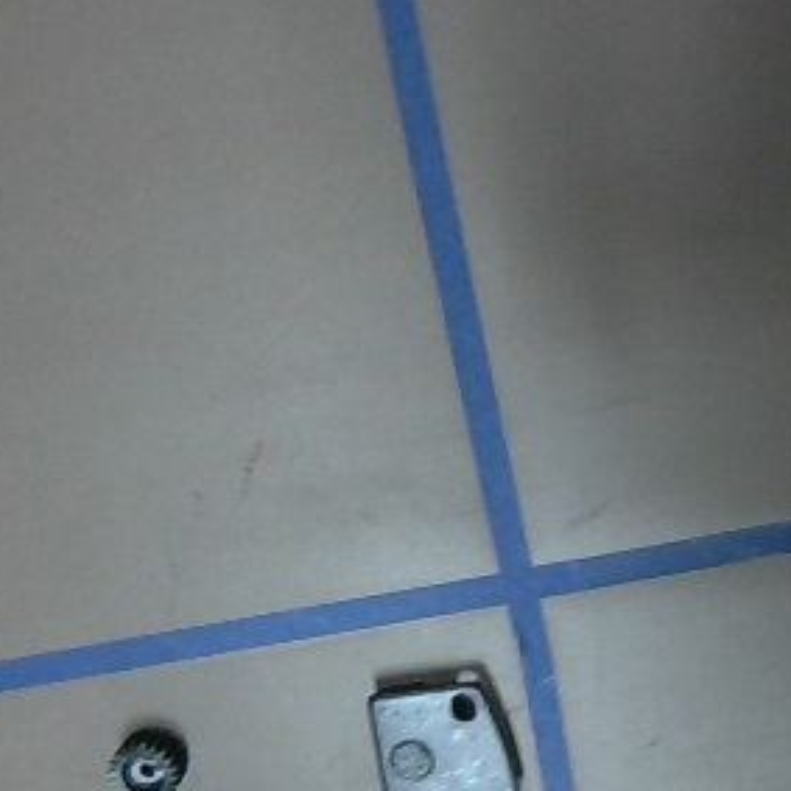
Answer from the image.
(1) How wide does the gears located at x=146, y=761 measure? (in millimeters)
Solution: around 22 mm
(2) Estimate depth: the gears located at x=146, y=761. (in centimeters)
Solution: around 39.8 cm
